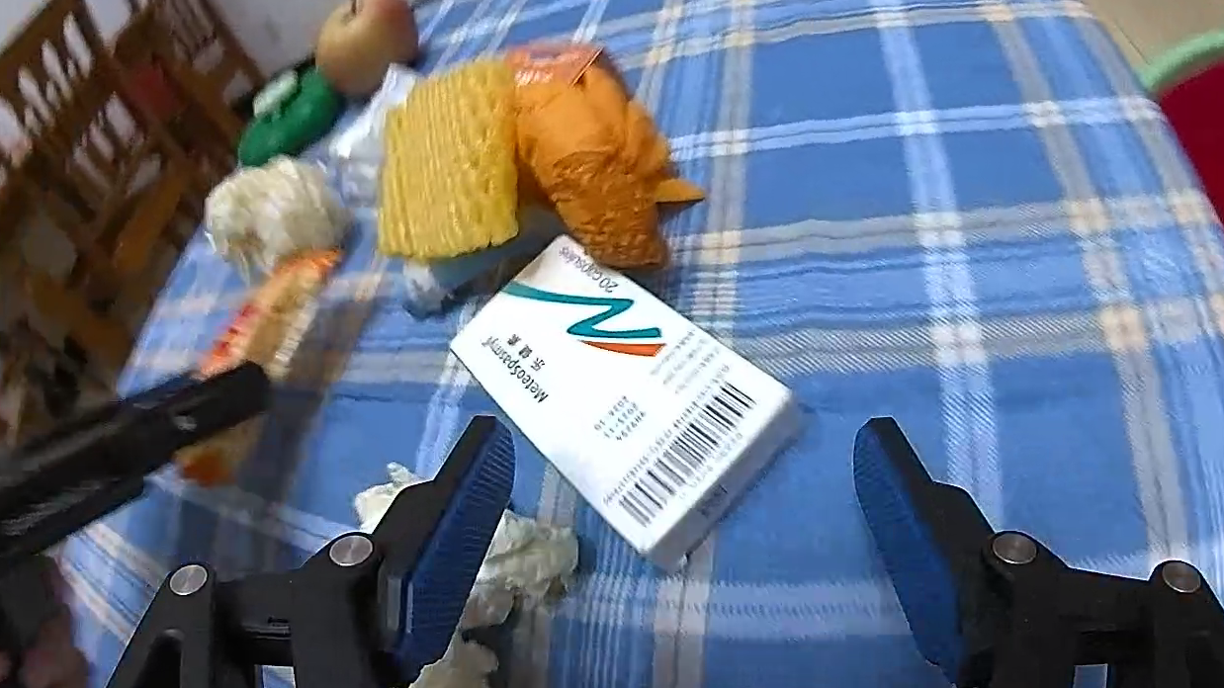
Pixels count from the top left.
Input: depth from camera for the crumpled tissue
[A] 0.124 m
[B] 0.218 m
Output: [A] 0.124 m
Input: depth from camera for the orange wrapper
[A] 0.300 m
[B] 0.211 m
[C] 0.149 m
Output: [C] 0.149 m
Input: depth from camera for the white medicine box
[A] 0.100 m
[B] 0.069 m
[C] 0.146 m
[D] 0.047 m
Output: [C] 0.146 m
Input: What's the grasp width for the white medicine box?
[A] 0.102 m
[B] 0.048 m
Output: [B] 0.048 m
